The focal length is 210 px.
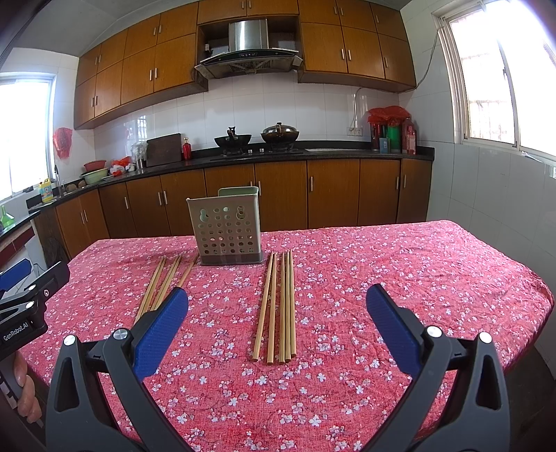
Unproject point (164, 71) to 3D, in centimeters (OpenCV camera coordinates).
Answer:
(-97.7, -134.2, 130.4)

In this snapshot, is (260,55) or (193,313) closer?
(193,313)

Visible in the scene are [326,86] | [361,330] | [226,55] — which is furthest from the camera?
[326,86]

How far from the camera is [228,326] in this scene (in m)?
0.263

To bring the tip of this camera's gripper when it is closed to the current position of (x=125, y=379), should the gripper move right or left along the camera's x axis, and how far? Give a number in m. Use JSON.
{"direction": "left", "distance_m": 0.047}

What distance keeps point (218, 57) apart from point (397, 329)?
186.7 centimetres

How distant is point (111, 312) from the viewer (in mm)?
263

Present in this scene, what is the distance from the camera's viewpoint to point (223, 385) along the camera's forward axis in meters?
0.178

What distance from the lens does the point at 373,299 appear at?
9.7cm

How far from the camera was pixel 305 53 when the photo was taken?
1.321 m

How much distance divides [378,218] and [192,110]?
2.004m

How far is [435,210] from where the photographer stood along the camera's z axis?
1.522 m

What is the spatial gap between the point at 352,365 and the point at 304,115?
2.061m

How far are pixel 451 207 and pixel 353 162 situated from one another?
91.2 centimetres

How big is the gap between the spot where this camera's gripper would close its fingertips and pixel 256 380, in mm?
143

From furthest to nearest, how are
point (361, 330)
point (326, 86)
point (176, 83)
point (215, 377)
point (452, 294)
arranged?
point (326, 86), point (176, 83), point (452, 294), point (361, 330), point (215, 377)

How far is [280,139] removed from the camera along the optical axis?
1.598m

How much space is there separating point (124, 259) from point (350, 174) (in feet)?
4.906

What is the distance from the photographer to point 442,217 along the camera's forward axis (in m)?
1.421

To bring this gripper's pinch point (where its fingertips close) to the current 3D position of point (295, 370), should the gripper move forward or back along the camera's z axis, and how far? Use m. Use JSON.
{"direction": "forward", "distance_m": 0.069}

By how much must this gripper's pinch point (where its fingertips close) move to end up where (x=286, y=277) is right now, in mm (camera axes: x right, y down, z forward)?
(14, 52, 236)

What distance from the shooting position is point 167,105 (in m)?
1.745

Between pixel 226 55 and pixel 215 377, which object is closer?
pixel 215 377

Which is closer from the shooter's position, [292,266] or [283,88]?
[292,266]

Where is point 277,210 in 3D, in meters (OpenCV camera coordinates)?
(-0.002, -0.119, 1.598)

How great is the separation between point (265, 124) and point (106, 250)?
70.09 inches

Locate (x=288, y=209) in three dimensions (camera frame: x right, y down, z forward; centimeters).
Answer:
(8.4, -12.7, 159.9)
